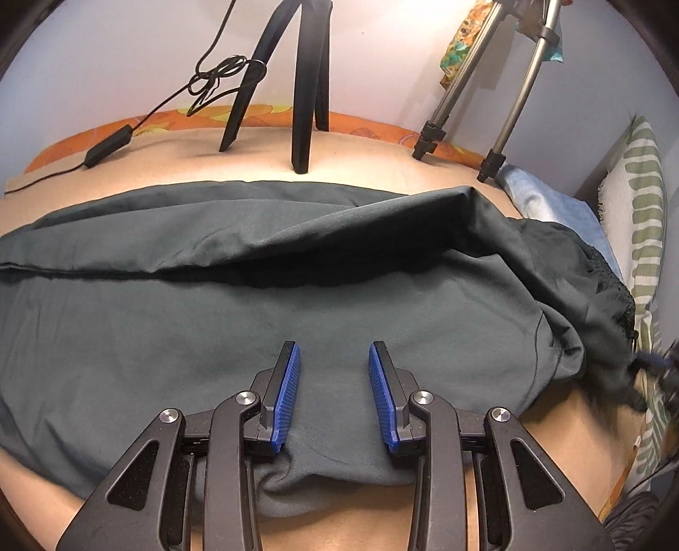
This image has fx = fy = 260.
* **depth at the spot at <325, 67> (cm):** 18
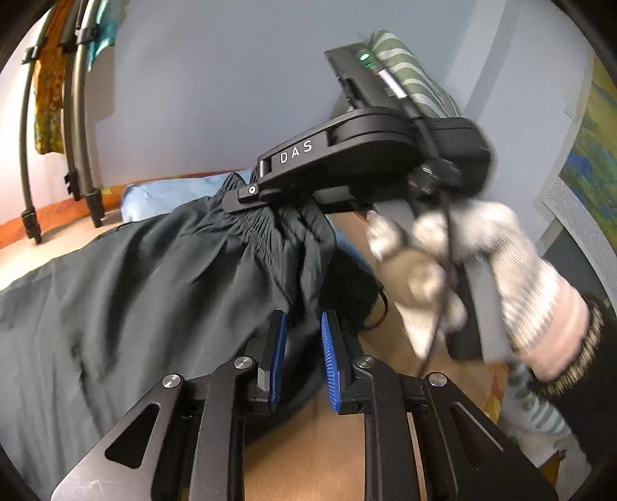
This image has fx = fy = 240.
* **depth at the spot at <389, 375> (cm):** 7
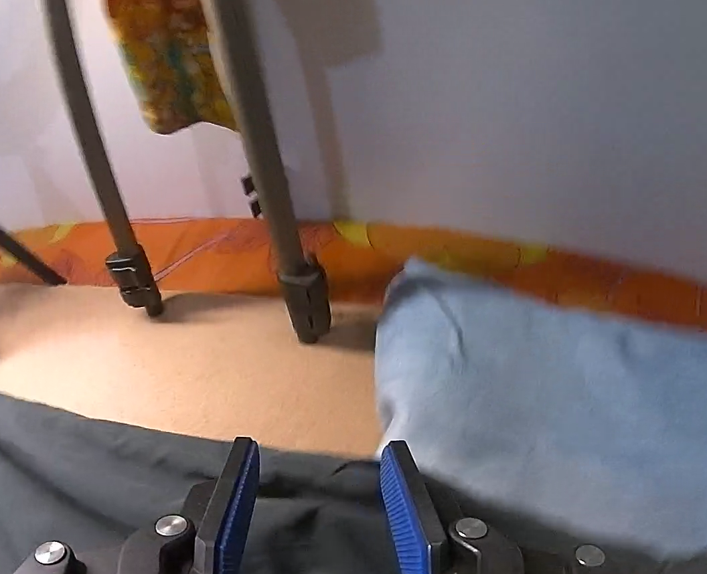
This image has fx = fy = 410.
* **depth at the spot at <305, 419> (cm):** 20
